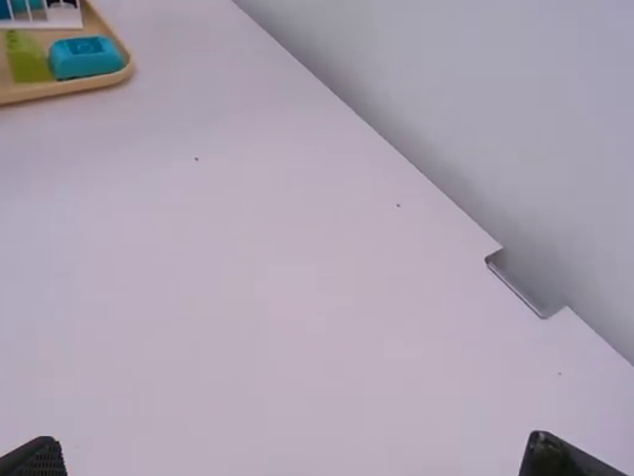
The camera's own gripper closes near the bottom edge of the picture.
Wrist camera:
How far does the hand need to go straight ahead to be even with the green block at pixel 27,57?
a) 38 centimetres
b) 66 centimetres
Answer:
a) 38 centimetres
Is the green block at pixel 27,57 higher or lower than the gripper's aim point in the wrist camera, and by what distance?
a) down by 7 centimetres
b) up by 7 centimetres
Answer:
b) up by 7 centimetres
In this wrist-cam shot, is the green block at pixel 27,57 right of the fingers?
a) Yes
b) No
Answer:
b) No
